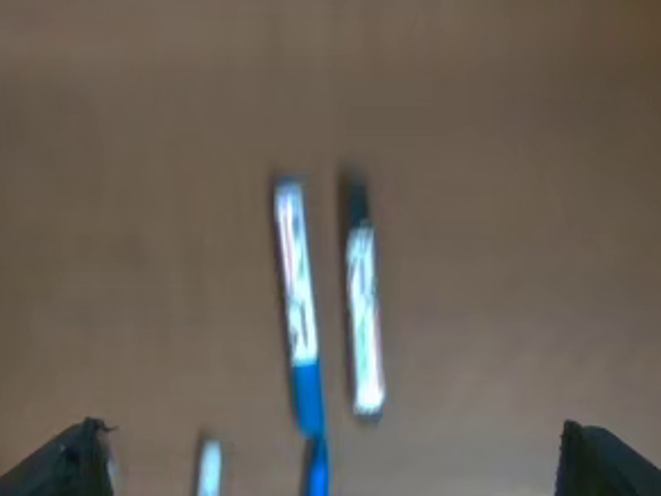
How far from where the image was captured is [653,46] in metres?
0.46

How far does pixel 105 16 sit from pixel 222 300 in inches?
7.49

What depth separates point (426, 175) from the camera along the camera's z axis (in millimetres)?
442

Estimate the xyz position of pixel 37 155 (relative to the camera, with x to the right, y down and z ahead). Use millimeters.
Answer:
(-172, -55, 431)

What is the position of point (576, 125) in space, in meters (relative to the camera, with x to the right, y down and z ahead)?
(0.154, -0.077, 0.453)

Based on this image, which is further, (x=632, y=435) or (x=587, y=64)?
(x=587, y=64)

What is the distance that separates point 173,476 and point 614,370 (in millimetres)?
257

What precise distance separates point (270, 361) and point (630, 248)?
22.6 centimetres

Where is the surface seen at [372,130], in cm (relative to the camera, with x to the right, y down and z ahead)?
(2.6, -7.2, 44.5)

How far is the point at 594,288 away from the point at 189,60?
28.1 cm

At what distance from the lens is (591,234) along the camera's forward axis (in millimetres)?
443

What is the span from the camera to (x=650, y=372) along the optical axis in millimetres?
433

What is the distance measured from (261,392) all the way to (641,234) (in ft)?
0.81

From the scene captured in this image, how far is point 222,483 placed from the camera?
1.343ft

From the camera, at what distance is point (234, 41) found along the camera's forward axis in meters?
0.45

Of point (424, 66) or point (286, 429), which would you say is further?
point (424, 66)

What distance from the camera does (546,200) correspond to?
1.458ft

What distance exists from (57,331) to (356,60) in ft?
0.78

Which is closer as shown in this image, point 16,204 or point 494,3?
point 16,204

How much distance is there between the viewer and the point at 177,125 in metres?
0.44

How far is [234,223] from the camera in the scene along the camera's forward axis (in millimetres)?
431
